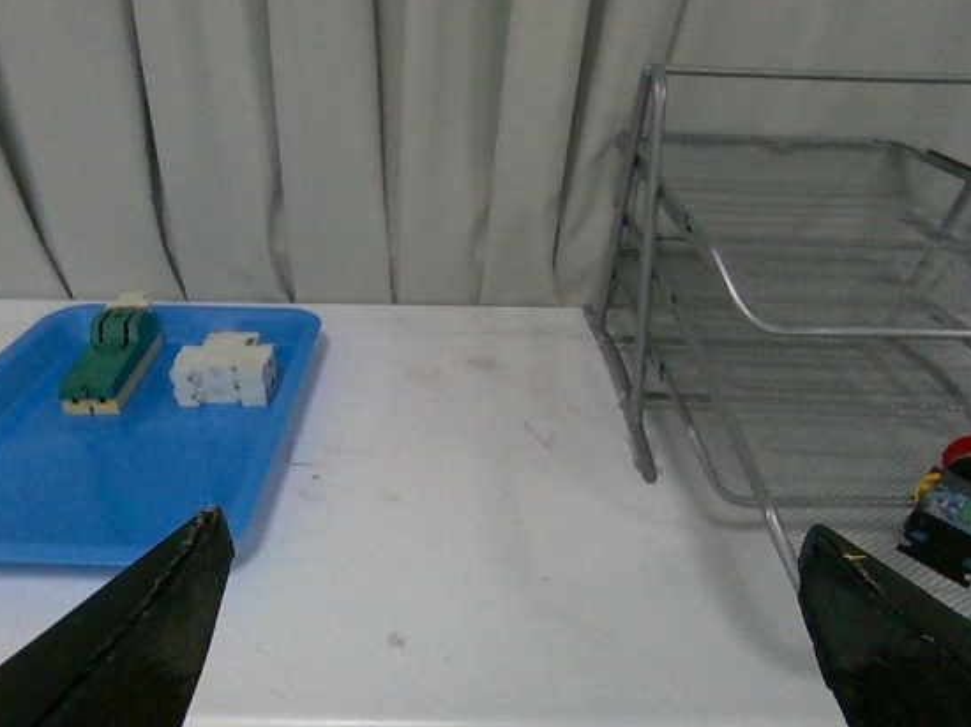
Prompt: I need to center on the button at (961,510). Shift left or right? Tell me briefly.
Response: The button at (961,510) is positioned to the gripper's right.

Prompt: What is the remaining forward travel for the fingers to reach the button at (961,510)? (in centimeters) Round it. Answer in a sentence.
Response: Measured along the approach axis, the fingertips are short of the button at (961,510) by 18 cm.

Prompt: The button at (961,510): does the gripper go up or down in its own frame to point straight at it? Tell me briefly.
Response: Move the gripper down.

